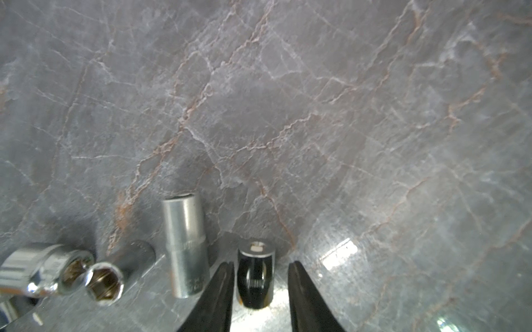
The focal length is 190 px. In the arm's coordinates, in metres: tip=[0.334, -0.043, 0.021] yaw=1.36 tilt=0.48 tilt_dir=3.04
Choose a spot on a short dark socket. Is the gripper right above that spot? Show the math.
Short dark socket: pixel (255, 275)
Where the gripper would land: (261, 271)
Offset right in the image ≈ -0.002 m
Offset up in the image ≈ 0.002 m
Image right, in the arm's axes = (cos(yaw), sin(yaw)) = (cos(1.36), sin(1.36)) = (0.209, 0.978)
Image up, in the arm's axes = (-sin(yaw), cos(yaw)) = (-0.978, 0.209)
Move = offset right × image right + offset up × image up = -0.002 × (0.209, 0.978) + 0.002 × (-0.978, 0.209) = (-0.002, -0.002) m
Target = tip + move = (0.334, -0.043) + (-0.002, -0.002) = (0.332, -0.045) m
Length of the move = √((-0.002)² + (-0.002)²) = 0.003 m
Lined up (within 0.02 m)? 0.003 < 0.02, so yes
